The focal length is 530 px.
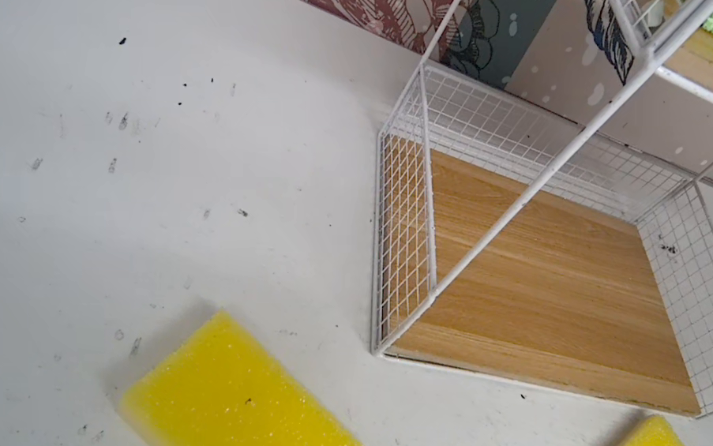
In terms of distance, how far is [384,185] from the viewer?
43.8 centimetres

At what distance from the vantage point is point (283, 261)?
367 millimetres

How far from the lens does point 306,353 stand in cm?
33.8

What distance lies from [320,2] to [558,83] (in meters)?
0.296

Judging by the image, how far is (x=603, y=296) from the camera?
45.2cm

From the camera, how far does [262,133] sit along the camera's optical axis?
424mm

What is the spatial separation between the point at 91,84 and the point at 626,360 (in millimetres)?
451

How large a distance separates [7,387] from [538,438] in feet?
1.041

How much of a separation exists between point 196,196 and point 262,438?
0.533 ft

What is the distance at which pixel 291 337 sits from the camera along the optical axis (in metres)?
0.339

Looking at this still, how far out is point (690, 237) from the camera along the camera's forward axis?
59.4 cm

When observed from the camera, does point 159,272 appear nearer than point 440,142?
Yes

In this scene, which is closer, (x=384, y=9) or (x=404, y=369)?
(x=404, y=369)

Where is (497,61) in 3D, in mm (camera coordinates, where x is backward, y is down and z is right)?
(-620, -177, 169)

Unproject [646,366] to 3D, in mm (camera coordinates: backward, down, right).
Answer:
(-425, 113, 245)

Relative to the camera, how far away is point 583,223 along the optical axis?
50.2 cm

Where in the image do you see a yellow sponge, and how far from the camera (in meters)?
(244, 442), 0.274 meters

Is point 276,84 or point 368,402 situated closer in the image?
point 368,402
